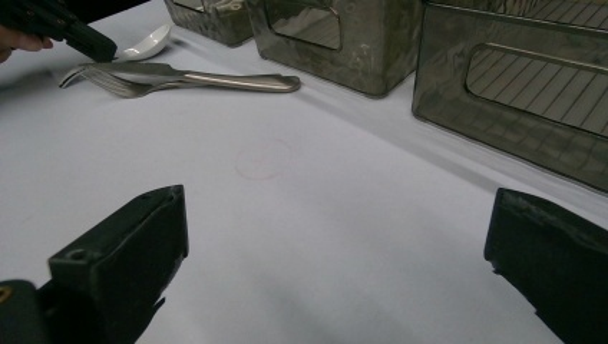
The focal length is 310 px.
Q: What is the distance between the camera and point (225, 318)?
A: 143 millimeters, roughly.
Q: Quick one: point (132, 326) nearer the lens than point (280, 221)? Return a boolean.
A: true
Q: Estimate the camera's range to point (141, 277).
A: Looks like 69 millimeters.
